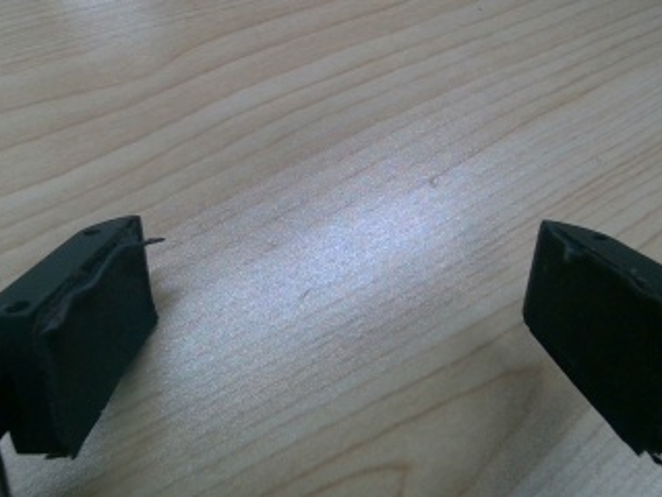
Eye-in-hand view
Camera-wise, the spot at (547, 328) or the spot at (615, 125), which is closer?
the spot at (547, 328)
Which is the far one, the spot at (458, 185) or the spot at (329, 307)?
the spot at (458, 185)
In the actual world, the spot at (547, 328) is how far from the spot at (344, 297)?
4.3 centimeters
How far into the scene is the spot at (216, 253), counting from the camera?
10.6 centimeters
